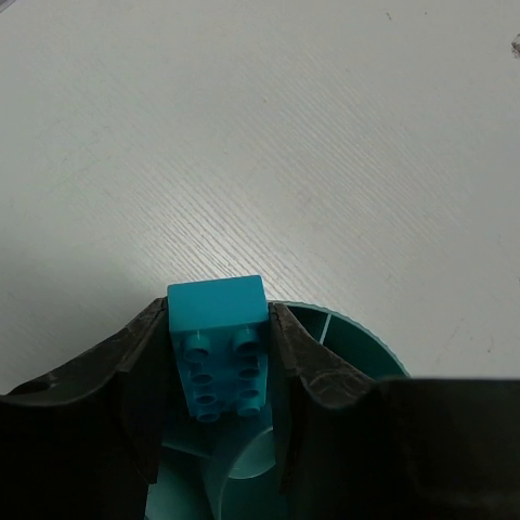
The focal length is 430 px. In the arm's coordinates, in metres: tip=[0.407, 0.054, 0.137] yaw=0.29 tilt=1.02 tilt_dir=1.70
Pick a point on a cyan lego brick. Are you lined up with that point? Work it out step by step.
Cyan lego brick: pixel (217, 316)
Where the gripper would land, going straight down: (221, 311)
Offset right in the picture ≈ -0.004 m
Offset up in the picture ≈ -0.001 m
Picture right, in the arm's axes = (cos(yaw), sin(yaw)) = (cos(0.29), sin(0.29)) = (0.958, 0.286)
Picture up, in the arm's axes = (-sin(yaw), cos(yaw)) = (-0.286, 0.958)
Move = offset right * picture right + offset up * picture up = -0.004 * (0.958, 0.286) + (-0.001) * (-0.286, 0.958) = (-0.004, -0.002) m
New position = tip + move = (0.407, 0.054) + (-0.004, -0.002) = (0.403, 0.052) m
Distance to move = sqrt((-0.004)^2 + (-0.002)^2) = 0.004 m
Lined up (within 0.02 m)? 0.004 < 0.02, so yes
